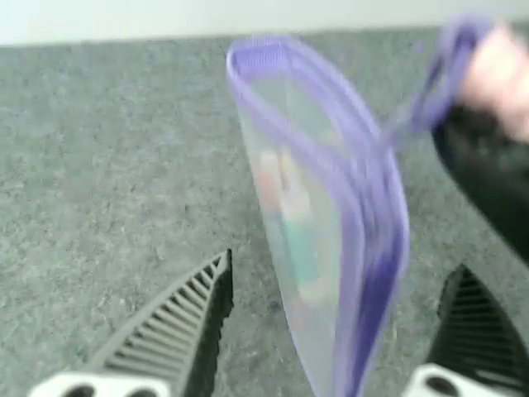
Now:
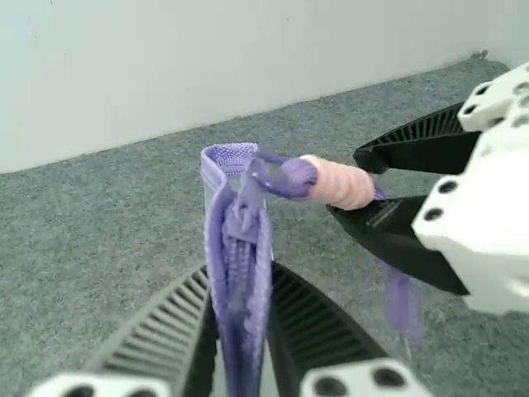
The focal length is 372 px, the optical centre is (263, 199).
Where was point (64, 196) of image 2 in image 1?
[60, 88]
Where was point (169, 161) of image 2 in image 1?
[184, 72]
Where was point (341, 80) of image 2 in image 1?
[394, 15]
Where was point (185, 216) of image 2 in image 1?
[192, 141]
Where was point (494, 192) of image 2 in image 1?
out of view
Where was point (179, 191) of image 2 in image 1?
[190, 110]
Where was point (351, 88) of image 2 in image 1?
[402, 27]
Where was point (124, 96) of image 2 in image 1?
out of view
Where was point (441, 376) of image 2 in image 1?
[420, 361]
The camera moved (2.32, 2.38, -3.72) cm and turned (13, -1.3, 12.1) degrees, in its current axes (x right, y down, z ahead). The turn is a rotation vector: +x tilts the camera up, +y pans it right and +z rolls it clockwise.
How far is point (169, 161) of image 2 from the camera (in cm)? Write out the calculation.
In image 1: (184, 72)
Lens distortion: small
Without the rotation = (184, 72) rotated by (-13, 1.3, -12.1) degrees = (181, 178)
Disparity in y = 178 − 161 = 17 px
Pixels from centre = 178 − 199 = -21 px
Depth = (focal length × move down − pixels from centre × move ahead) / disparity = (372 × 2.38 − (-21) × (-3.72)) / 17 = (885.36 − 78.12) / 17 = 807.24 / 17 = 47.5 cm
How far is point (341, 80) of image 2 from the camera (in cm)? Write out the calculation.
In image 1: (394, 15)
Lens distortion: small
Without the rotation = (394, 15) rotated by (-13, 1.3, -12.1) degrees = (362, 88)
Disparity in x = 362 − 341 = 21 px
Pixels from centre = 362 − 263 = 99 px
Depth = (focal length × move right − pixels from centre × move ahead) / disparity = (372 × 2.32 − 99 × (-3.72)) / 21 = (863.04 − (-368.28)) / 21 = 1231.32 / 21 = 58.6 cm
